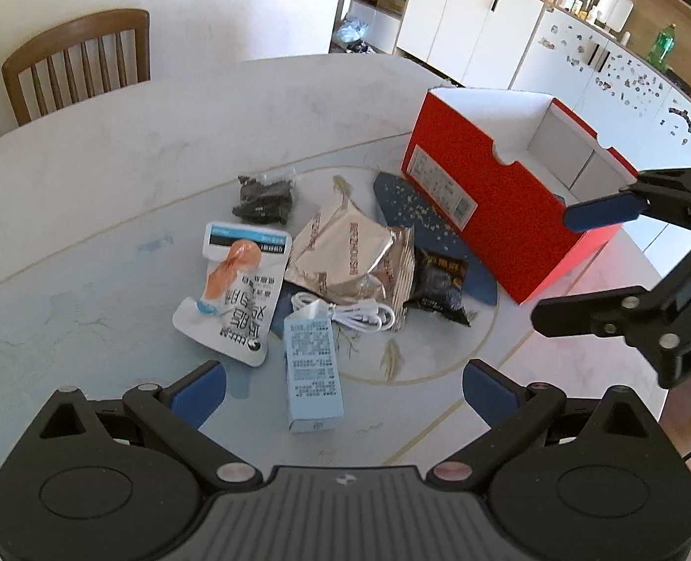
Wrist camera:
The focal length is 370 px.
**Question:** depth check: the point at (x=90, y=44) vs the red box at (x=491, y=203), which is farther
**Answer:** The point at (x=90, y=44)

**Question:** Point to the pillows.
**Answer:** Not found

